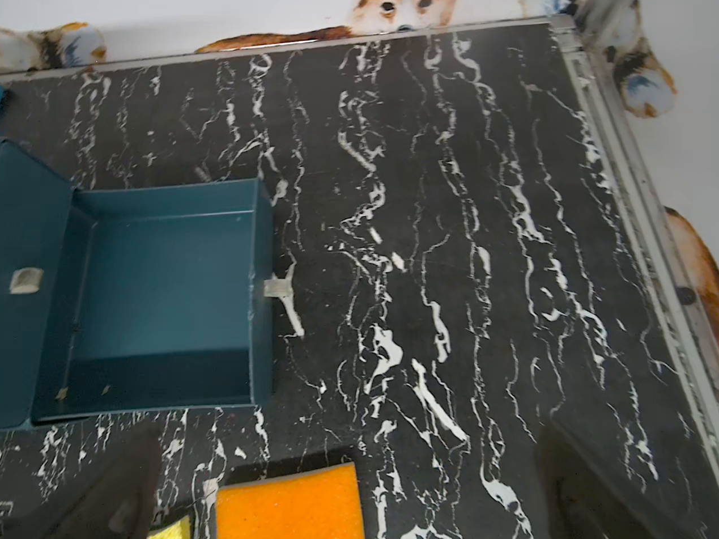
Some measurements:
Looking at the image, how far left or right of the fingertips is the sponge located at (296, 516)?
4.4cm to the left
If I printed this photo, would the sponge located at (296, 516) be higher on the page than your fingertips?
no
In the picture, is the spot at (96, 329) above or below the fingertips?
above
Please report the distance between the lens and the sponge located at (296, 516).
30.1cm
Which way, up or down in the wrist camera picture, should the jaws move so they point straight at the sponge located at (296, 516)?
down
